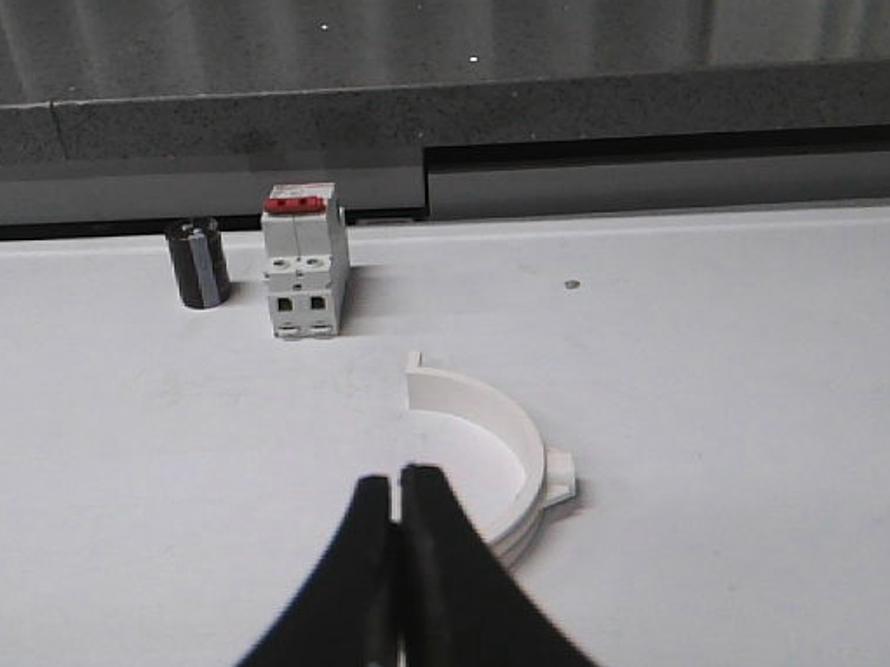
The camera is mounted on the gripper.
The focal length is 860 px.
Suppose the white breaker gets nudged to the right in the picture; would it end up more centred?
(1) no
(2) yes
Answer: 2
To separate the dark cylinder seen at [194, 237] from the gripper, is it good advice to move the dark cylinder seen at [194, 237] toward the camera image's left?
(1) no
(2) yes
Answer: 2
Swinging the camera right or left would put the white breaker farther from the centre of view. Which is it?
(1) left
(2) right
Answer: 2
